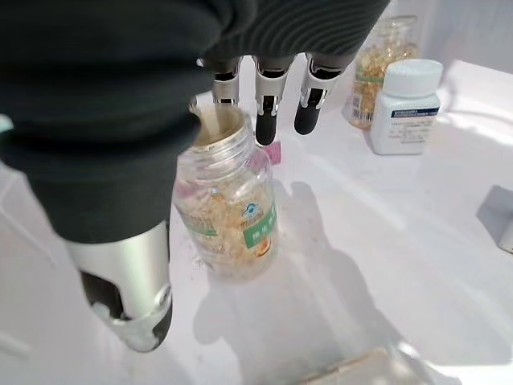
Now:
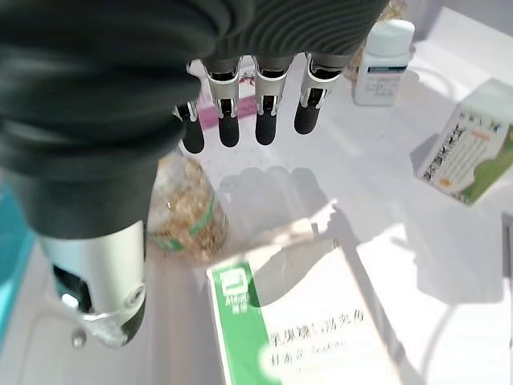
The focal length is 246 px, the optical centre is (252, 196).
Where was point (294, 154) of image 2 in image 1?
[315, 223]
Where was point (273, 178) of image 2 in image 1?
[293, 262]
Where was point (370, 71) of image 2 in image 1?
[394, 116]
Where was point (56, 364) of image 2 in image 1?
out of view
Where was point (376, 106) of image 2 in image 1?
[403, 155]
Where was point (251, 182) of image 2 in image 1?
[261, 271]
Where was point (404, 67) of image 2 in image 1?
[437, 109]
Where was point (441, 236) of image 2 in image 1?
out of view
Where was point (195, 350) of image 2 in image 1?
out of view
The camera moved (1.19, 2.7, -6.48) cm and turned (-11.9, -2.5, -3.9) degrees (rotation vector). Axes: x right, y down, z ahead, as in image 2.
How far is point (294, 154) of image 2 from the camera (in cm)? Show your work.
Match in image 1: (315, 223)
Lens distortion: small
Without the rotation = (315, 223) rotated by (11.9, 2.5, 3.9) degrees = (326, 176)
Parallax in x = 326 - 294 = 32 px
Pixels from centre = 326 - 252 = 74 px
Depth = (focal length × move right - pixels from centre × move ahead) / parallax = (246 × 1.19 - 74 × (-6.48)) / 32 = (292.74 - (-479.52)) / 32 = 772.26 / 32 = 24.1 cm
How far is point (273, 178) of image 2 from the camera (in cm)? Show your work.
Match in image 1: (293, 262)
Lens distortion: small
Without the rotation = (293, 262) rotated by (11.9, 2.5, 3.9) degrees = (300, 213)
Parallax in y = 213 - 178 = 35 px
Pixels from centre = 213 - 196 = 17 px
Depth = (focal length × move down - pixels from centre × move ahead) / parallax = (246 × 2.7 - 17 × (-6.48)) / 35 = (664.2 - (-110.16)) / 35 = 774.36 / 35 = 22.1 cm
